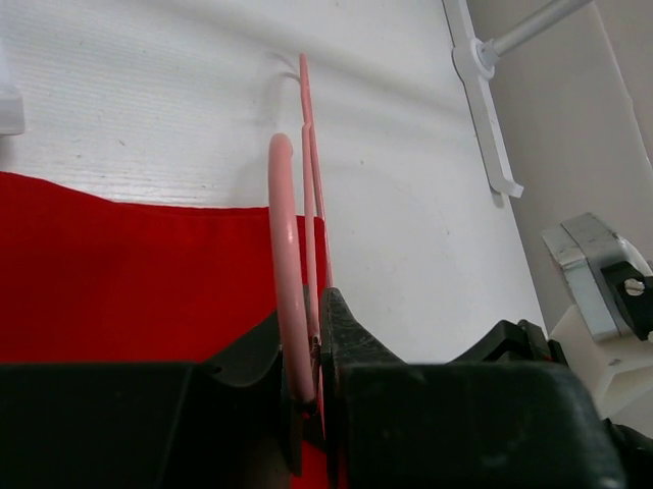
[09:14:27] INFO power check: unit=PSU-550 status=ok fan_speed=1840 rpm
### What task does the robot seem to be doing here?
It seems to be handling a pink hanger over a red cloth, perhaps to hang the cloth up.

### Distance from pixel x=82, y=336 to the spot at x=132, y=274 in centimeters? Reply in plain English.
Straight line: 3.1 centimeters.

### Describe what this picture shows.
A black gripper holds a thin pink object that looks like a clothes hanger above a red cloth on a white surface, with a white stand and part of some metal and black equipment on the right.

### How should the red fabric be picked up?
Pinch it gently by an edge and lift slowly so it doesn't bunch up or slip.

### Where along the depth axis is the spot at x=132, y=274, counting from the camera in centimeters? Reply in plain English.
Around 17.1 centimeters.

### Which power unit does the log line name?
The log line names unit PSU-550.

